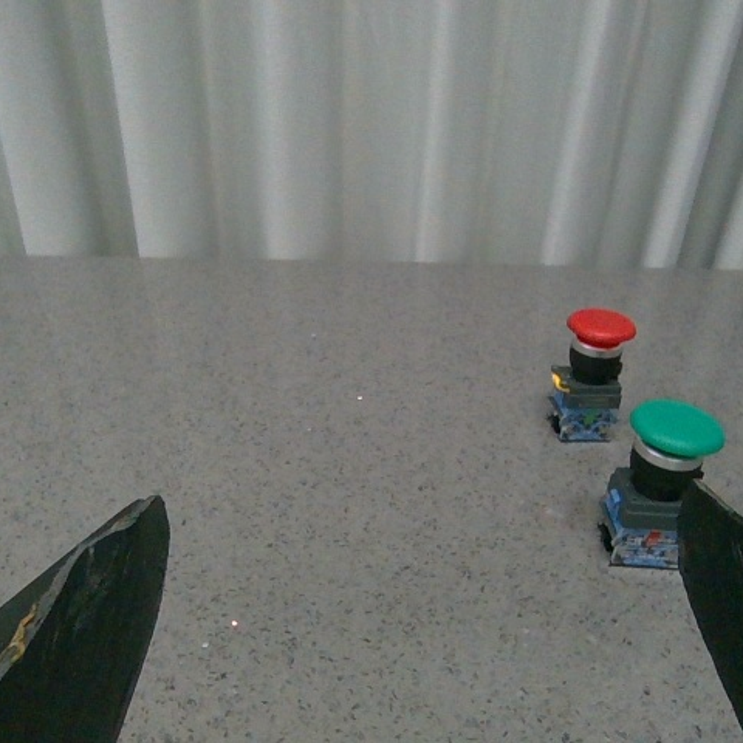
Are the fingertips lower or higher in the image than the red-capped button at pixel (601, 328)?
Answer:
lower
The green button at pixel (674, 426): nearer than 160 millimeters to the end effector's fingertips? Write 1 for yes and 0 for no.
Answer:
0
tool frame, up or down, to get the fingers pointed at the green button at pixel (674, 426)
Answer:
down
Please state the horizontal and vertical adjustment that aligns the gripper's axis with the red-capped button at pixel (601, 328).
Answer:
right by 13 centimeters, down by 8 centimeters
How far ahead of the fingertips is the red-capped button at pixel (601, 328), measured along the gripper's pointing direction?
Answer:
~24 centimeters
